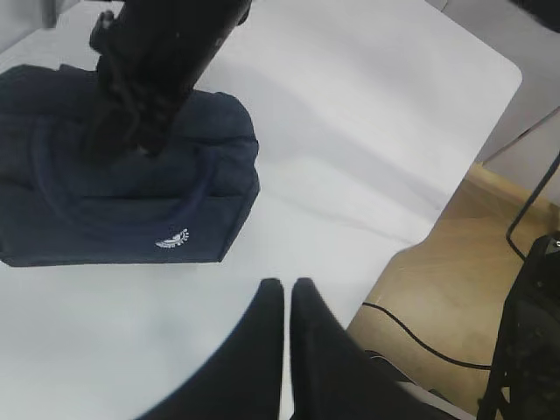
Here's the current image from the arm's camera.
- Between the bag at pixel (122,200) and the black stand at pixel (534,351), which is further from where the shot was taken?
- The black stand.
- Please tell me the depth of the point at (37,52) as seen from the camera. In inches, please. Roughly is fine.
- 23 in.
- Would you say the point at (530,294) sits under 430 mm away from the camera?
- Nope.
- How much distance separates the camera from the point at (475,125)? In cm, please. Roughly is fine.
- 68 cm.
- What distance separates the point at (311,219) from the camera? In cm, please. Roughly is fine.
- 56 cm.
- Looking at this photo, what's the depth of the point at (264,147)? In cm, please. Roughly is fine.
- 59 cm.
